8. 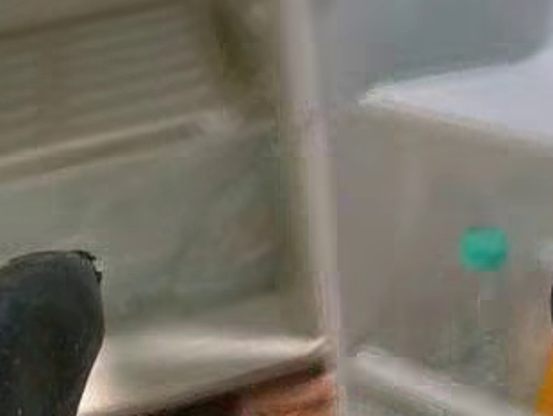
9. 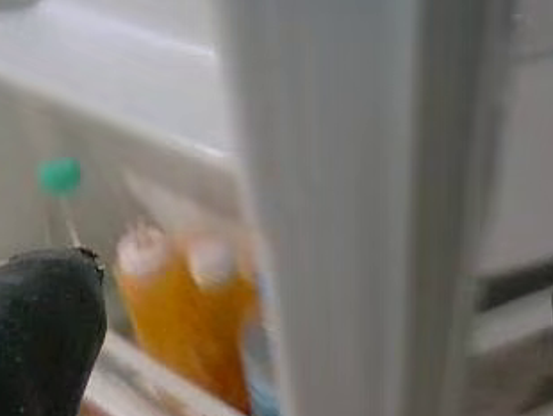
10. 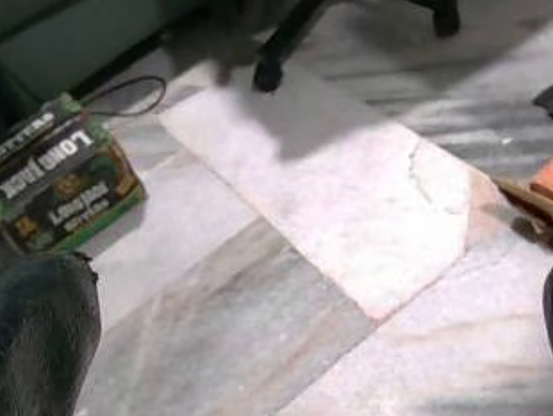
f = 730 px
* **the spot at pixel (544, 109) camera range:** 113.0 centimetres
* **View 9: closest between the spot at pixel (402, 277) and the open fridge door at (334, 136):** the open fridge door at (334, 136)
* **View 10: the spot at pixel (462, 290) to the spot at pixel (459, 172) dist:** 22.2 centimetres
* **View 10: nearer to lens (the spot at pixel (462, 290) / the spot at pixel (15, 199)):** the spot at pixel (462, 290)
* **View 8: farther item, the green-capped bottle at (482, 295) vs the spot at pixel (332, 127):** the green-capped bottle at (482, 295)
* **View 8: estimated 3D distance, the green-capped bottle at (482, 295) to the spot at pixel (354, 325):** 9.1 centimetres
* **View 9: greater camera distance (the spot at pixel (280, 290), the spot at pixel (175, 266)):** the spot at pixel (175, 266)
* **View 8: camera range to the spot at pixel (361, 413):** 52.9 centimetres
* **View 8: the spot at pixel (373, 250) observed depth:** 46.0 centimetres
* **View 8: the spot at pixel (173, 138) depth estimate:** 62.4 centimetres
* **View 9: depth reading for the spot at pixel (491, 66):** 27.7 centimetres
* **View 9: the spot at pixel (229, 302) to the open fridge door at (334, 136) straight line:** 22.4 centimetres
